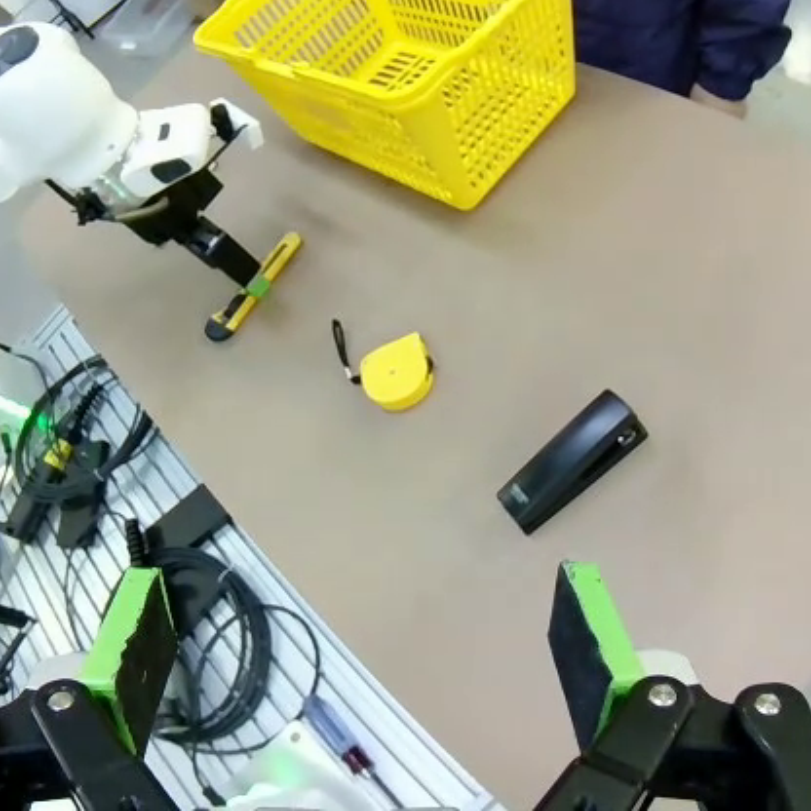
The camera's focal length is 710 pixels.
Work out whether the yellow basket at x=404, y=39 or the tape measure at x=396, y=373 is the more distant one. The yellow basket.
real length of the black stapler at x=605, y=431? 11.2 cm.
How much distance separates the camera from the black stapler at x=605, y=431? 46.5 cm.
